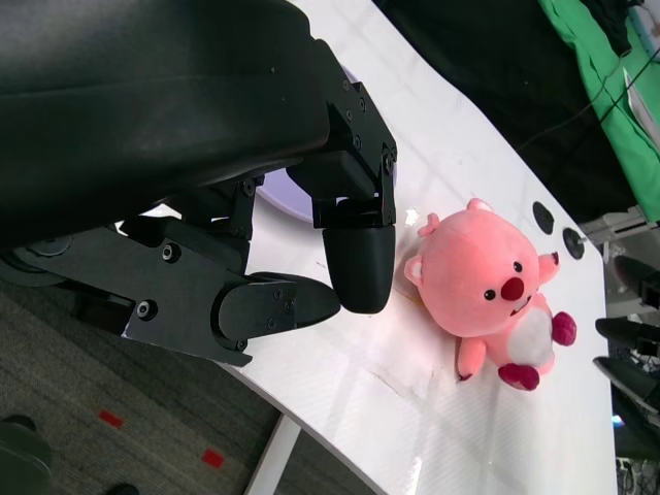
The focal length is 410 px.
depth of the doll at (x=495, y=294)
about 0.356 m

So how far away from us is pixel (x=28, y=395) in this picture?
about 0.708 m

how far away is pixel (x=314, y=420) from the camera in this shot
about 0.311 m

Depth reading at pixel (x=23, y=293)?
about 0.750 m

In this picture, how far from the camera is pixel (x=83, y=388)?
about 0.759 m

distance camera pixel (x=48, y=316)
about 0.762 m

